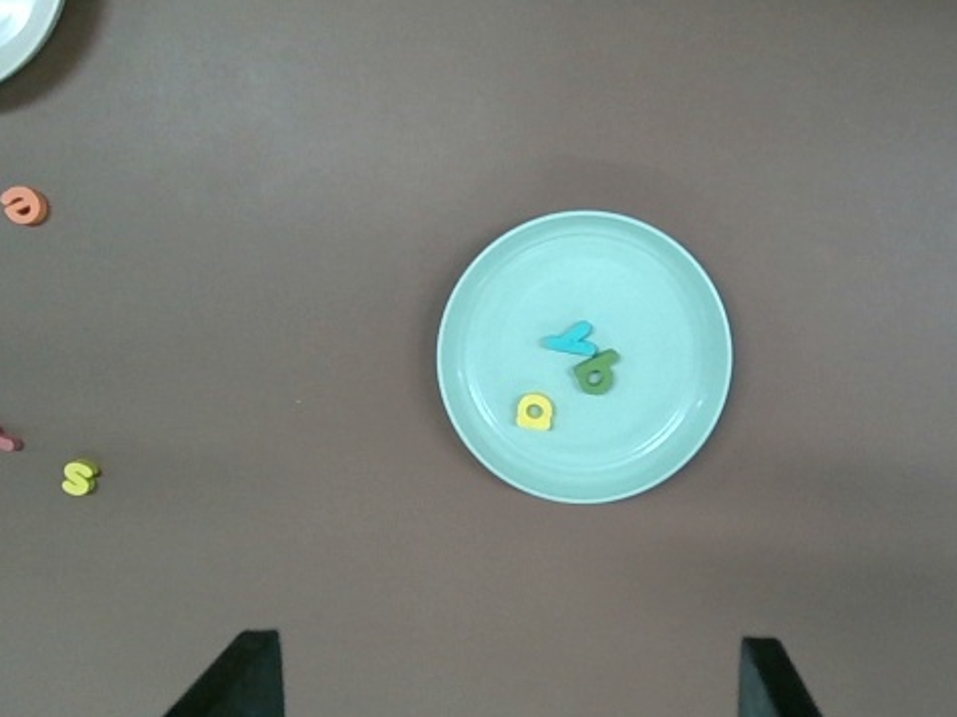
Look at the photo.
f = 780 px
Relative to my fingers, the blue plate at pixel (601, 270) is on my right.
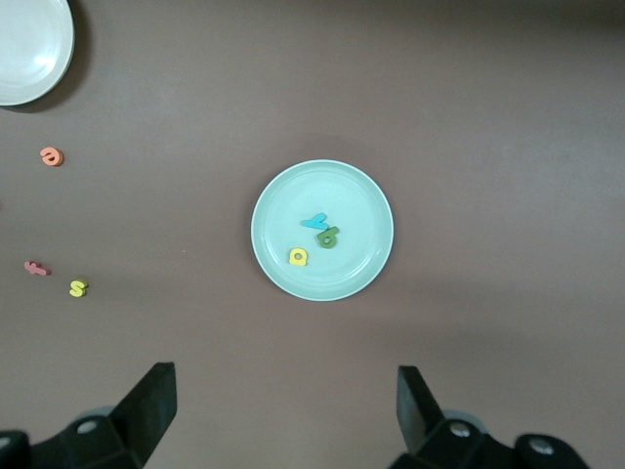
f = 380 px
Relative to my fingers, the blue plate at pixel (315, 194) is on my right.
